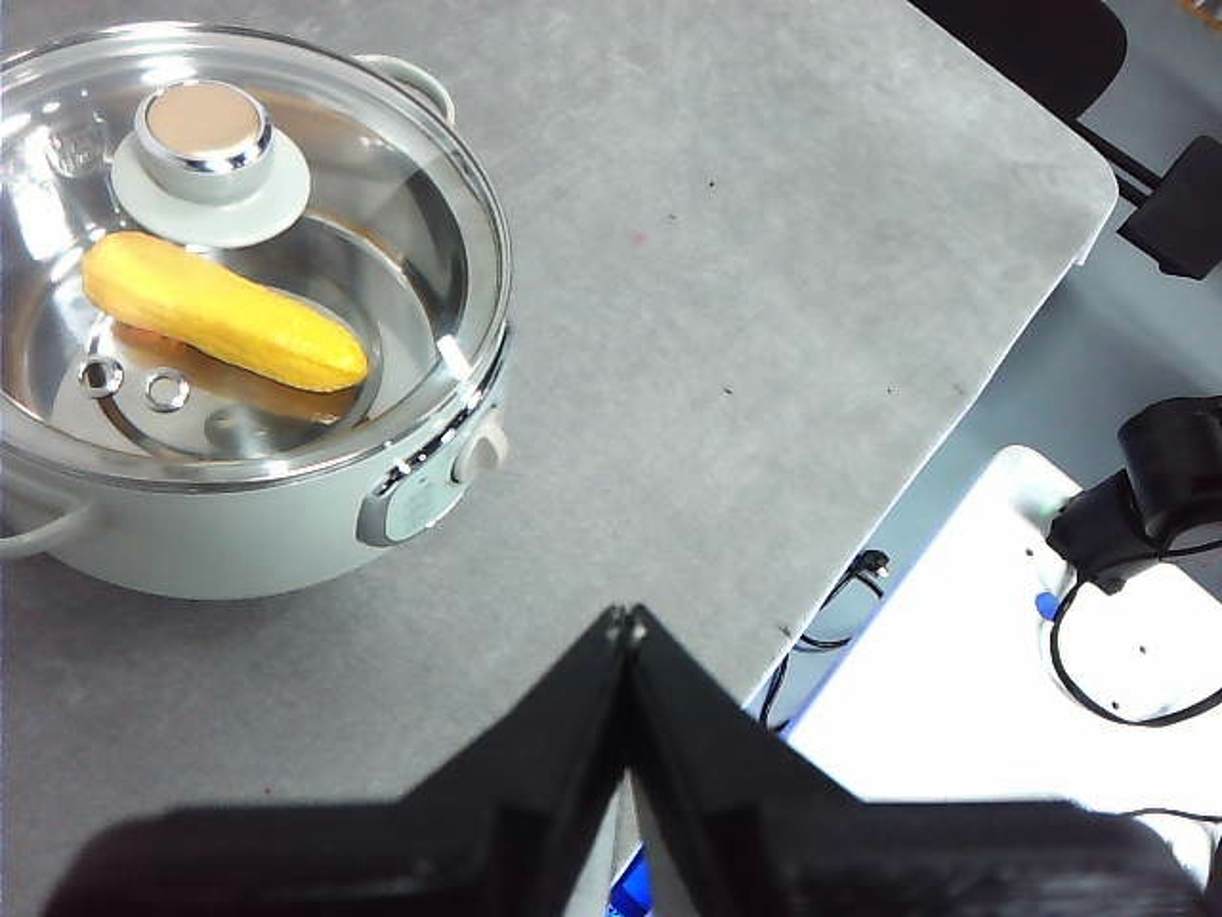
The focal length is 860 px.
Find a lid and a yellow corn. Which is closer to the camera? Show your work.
Lid: pixel (396, 247), depth ≈ 46.6 cm
Yellow corn: pixel (159, 287), depth ≈ 38.9 cm
Compare the depths: 38.9 < 46.6
Answer: yellow corn
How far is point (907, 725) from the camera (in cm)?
49.2
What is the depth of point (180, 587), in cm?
37.6
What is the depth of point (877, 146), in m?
0.73
